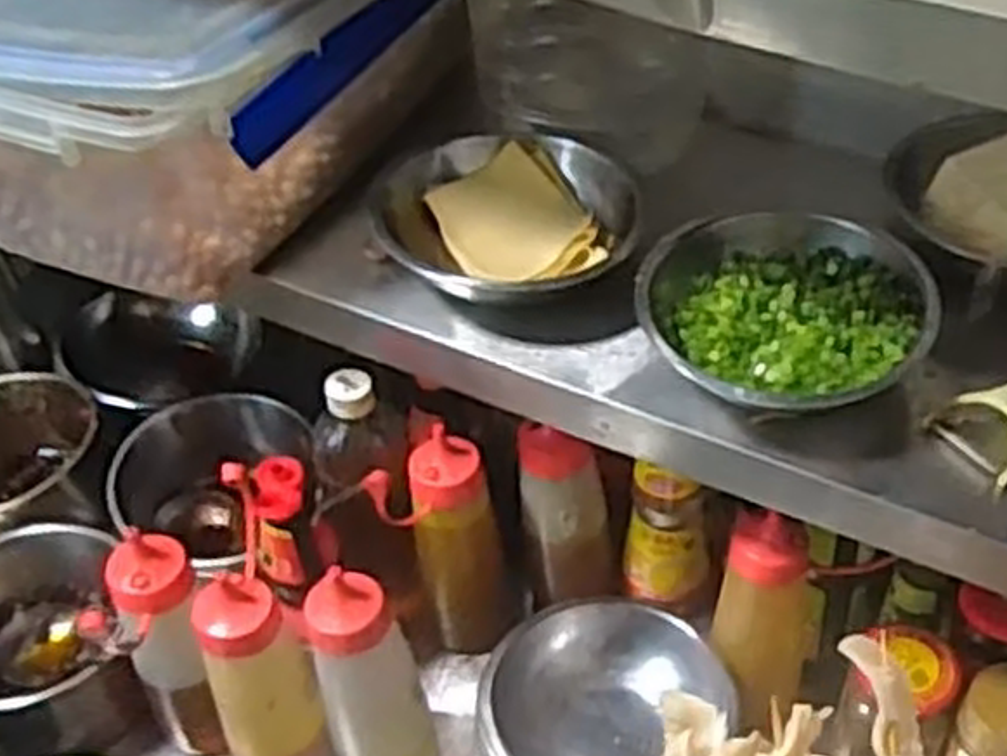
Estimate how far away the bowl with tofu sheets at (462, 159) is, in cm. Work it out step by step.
Opposite edges: (371, 220), (639, 214)
True size ≈ 16.9 cm
Size in pixels = √((639 − 371)² + (220 − 214)²) = 268 px
Focal length ≈ 1260 px
Distance from the camera = focal length × true size ÷ size in pixels = 1260 × 16.9 ÷ 268 = 79.5 cm
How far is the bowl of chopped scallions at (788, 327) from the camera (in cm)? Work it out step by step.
Opposite edges: (634, 307), (941, 307)
True size ≈ 17.6 cm
Size in pixels = 941 − 634 = 307 px
Distance from the camera = focal length × true size ÷ size in pixels = 1260 × 17.6 ÷ 307 = 72.2 cm
